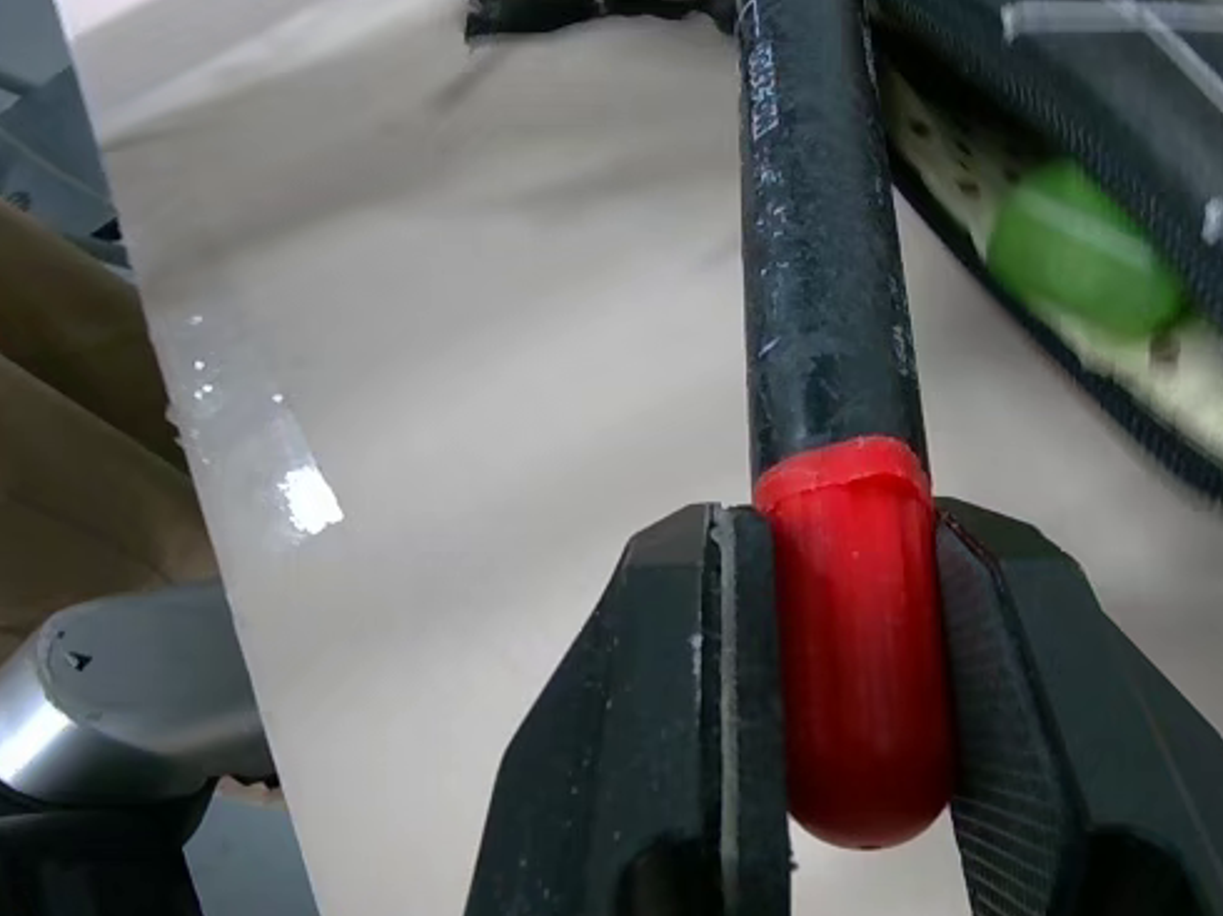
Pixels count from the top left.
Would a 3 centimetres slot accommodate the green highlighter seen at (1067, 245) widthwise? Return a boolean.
True
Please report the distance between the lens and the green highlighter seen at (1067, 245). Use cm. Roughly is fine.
Somewhere near 13 centimetres.
